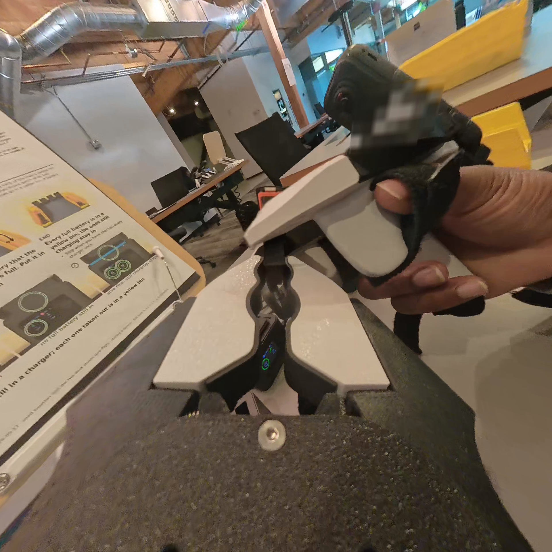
| the instruction board seen at column 74, row 268 depth estimate | 27.0 centimetres. |
| sensor-to-lit charger display seen at column 268, row 358 distance | 26.3 centimetres. |
| the spot at pixel column 97, row 262 distance to camera | 28.4 centimetres. |
| the spot at pixel column 538, row 343 camera depth | 18.3 centimetres. |
| camera-nearest of the spot at pixel column 18, row 445 and the spot at pixel column 34, row 79 | The spot at pixel column 18, row 445. |
